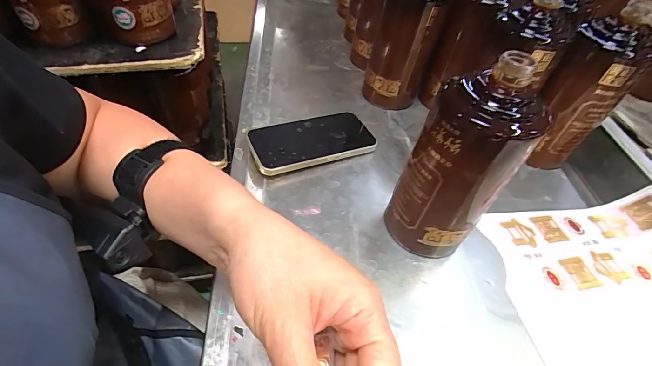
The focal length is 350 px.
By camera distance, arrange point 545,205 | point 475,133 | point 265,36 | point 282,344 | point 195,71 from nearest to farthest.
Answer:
1. point 282,344
2. point 475,133
3. point 545,205
4. point 195,71
5. point 265,36

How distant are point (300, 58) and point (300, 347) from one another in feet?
1.67

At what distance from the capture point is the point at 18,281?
6.56 inches

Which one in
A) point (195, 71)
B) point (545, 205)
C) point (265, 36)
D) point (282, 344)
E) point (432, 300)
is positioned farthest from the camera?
point (265, 36)

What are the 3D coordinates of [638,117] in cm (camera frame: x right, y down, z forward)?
(42.3, -9.0, 51.5)

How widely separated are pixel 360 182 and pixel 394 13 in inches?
8.98

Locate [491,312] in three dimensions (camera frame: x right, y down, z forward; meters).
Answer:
(0.148, 0.117, 0.336)

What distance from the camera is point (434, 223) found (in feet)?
1.07

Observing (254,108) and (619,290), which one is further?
(254,108)

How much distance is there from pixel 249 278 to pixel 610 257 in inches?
15.54

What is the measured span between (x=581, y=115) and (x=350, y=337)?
0.39 metres

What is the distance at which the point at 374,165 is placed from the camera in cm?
44.7

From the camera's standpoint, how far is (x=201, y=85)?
1.674 feet

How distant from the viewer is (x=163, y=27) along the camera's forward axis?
1.400 ft

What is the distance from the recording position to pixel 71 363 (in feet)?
0.59

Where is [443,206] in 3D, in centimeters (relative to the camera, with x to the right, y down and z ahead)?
(9.9, 1.9, 31.1)

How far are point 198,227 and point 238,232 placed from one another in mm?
45

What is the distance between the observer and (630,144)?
47.1 cm

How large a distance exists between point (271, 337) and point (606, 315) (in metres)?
0.34

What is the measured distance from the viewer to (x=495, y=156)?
0.27 meters

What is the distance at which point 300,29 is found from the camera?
673 mm

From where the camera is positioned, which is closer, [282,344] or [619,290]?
[282,344]
